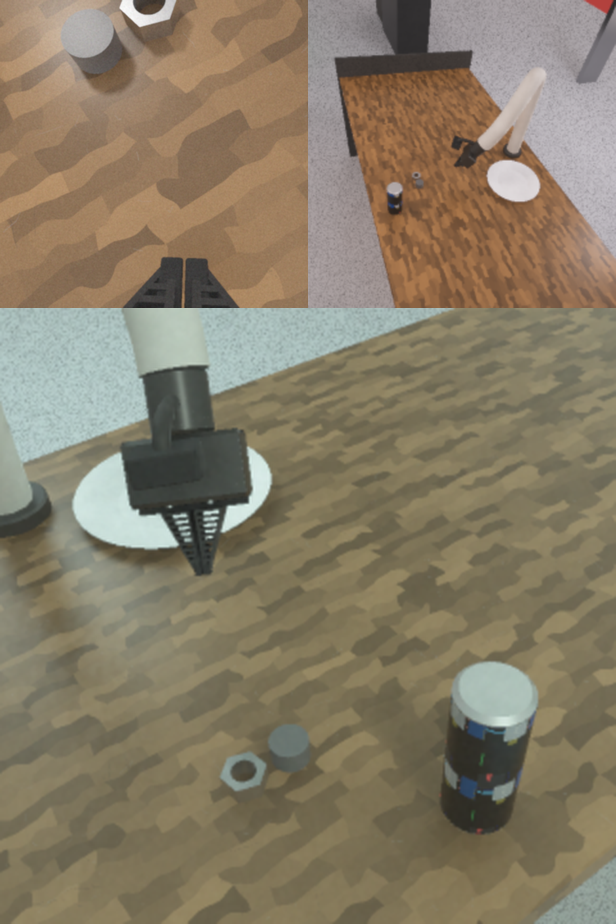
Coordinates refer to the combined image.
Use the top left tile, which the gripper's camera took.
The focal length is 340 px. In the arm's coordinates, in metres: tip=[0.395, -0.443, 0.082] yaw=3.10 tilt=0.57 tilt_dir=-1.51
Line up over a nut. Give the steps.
Nut: at (151, 23)
Going straight down, the gripper lands at: (195, 253)
Error right in the picture ≈ -0.029 m
Error up in the picture ≈ 0.133 m
Picture right, in the arm's axes = (cos(yaw), sin(yaw)) = (cos(3.10), sin(3.10)) = (-0.999, 0.042)
Picture up, in the arm's axes = (-sin(yaw), cos(yaw)) = (-0.042, -0.999)
Move = error right · picture right + error up · picture up = -0.029 · (-0.999, 0.042) + 0.133 · (-0.042, -0.999) = (0.023, -0.134) m
Goal = tip + move = (0.395, -0.443) + (0.023, -0.134) = (0.418, -0.577) m
Distance to move = √(0.023² + (-0.134)²) = 0.136 m
Lined up already (within 0.02 m)? 0.136 ≥ 0.02, so no
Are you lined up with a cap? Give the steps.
Cap: at (92, 41)
Going straight down, the gripper lands at: (195, 253)
Error right in the picture ≈ -0.063 m
Error up in the picture ≈ 0.119 m
Picture right, in the arm's axes = (cos(yaw), sin(yaw)) = (cos(3.10), sin(3.10)) = (-0.999, 0.042)
Picture up, in the arm's axes = (-sin(yaw), cos(yaw)) = (-0.042, -0.999)
Move = error right · picture right + error up · picture up = -0.063 · (-0.999, 0.042) + 0.119 · (-0.042, -0.999) = (0.058, -0.122) m
Goal = tip + move = (0.395, -0.443) + (0.058, -0.122) = (0.453, -0.565) m
Distance to move = √(0.058² + (-0.122)²) = 0.135 m
Lined up (within 0.02 m)? 0.135 ≥ 0.02, so no
